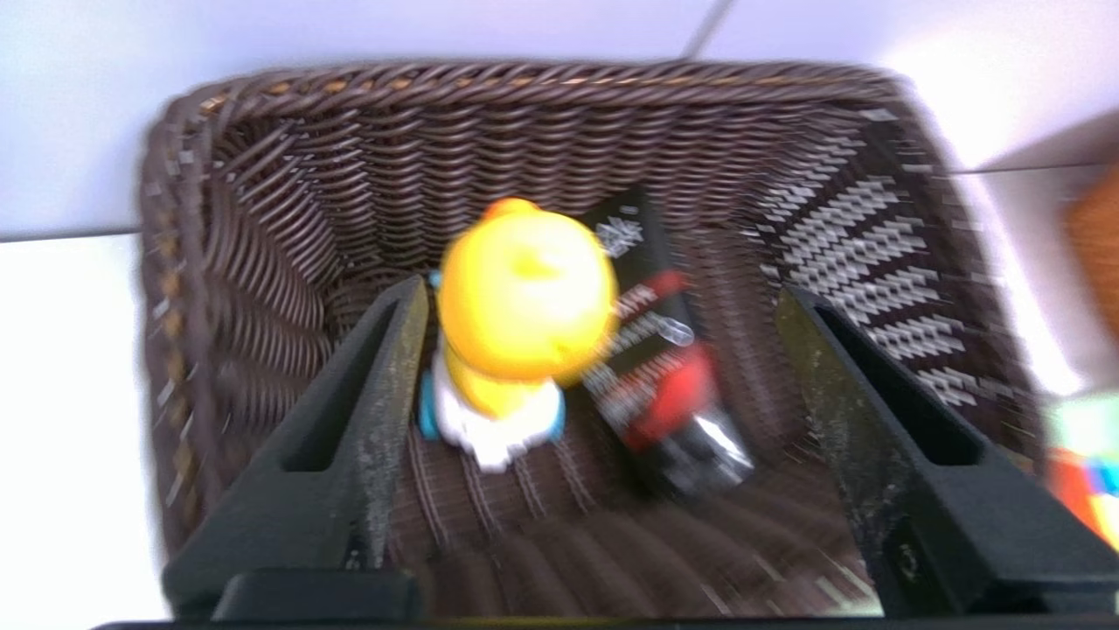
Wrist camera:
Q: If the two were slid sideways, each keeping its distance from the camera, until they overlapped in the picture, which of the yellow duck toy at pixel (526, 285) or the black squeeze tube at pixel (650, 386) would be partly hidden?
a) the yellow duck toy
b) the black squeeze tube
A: b
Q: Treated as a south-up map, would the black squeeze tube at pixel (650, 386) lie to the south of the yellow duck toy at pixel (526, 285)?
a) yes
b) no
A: b
